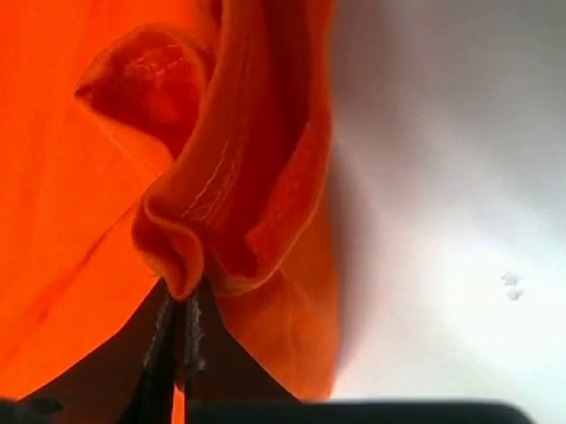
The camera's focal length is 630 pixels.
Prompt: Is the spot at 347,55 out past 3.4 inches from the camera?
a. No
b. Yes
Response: b.

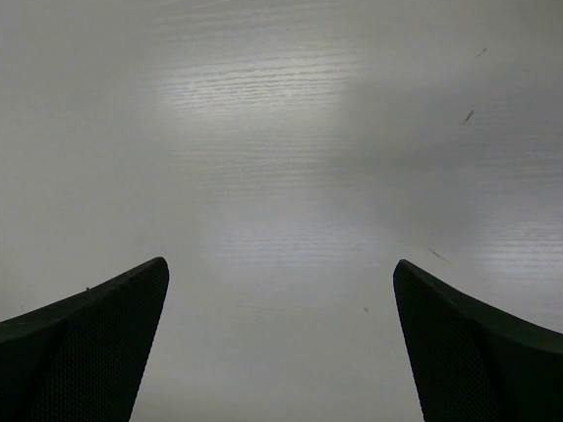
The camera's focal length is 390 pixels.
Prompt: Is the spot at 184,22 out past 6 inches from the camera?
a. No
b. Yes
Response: b.

